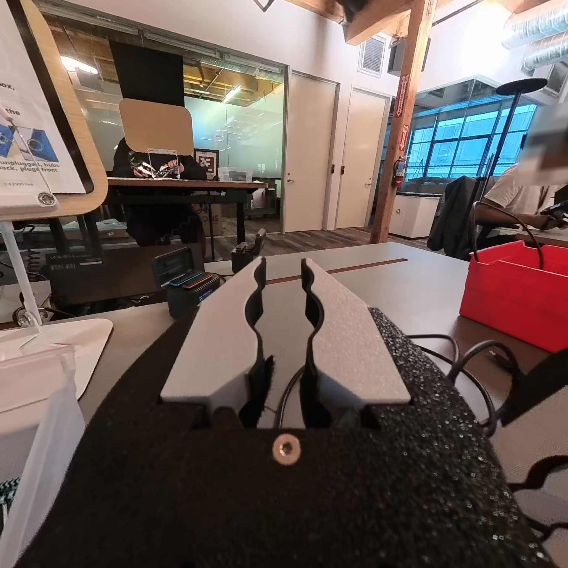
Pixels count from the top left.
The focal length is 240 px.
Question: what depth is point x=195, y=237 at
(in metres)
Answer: Looks like 2.02 m.

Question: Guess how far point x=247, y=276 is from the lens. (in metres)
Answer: I'd estimate 0.11 m.

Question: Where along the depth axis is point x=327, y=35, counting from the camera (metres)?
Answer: About 3.54 m from the camera.

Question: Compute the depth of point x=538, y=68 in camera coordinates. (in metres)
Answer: Around 4.08 m.

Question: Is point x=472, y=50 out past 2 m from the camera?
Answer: yes

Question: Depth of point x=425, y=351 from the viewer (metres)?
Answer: About 0.30 m.

